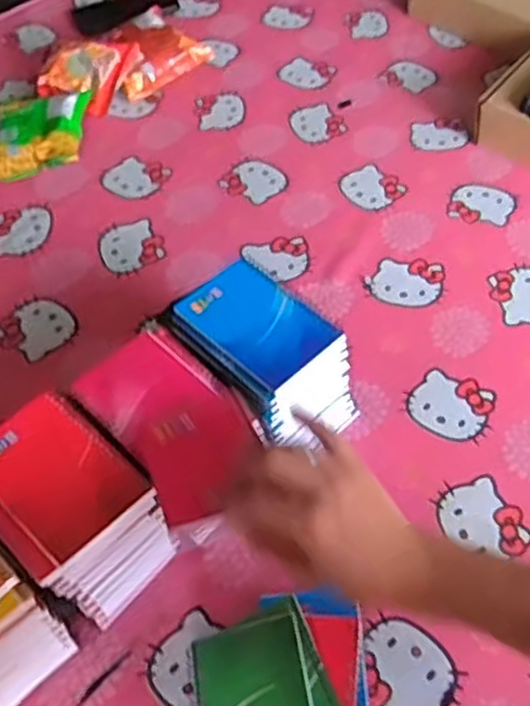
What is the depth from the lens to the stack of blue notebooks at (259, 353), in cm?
65.9
